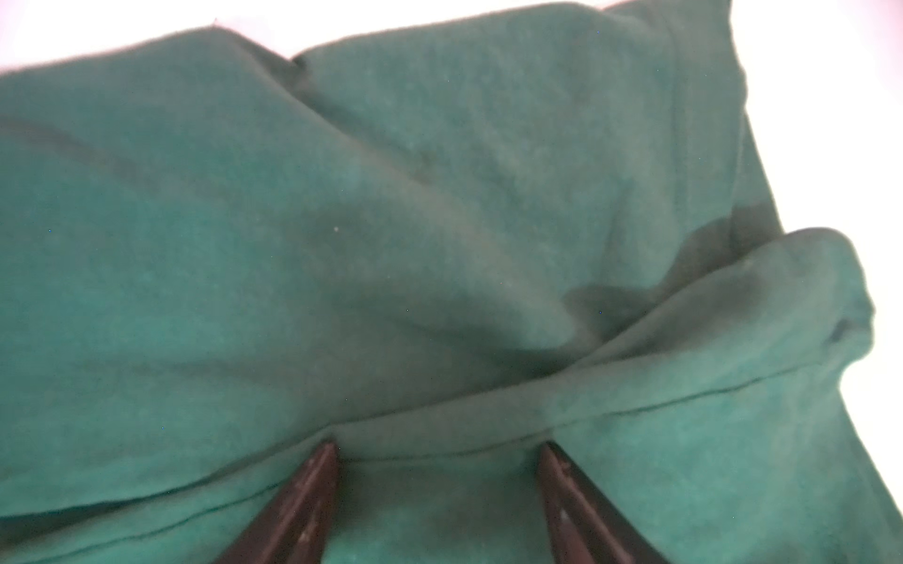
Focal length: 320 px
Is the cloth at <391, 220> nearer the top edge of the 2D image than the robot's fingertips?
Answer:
Yes.
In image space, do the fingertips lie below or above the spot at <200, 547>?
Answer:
Above.
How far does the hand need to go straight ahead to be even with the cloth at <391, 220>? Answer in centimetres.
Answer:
3.3 centimetres.
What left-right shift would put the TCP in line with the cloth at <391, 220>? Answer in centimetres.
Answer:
1.2 centimetres left.
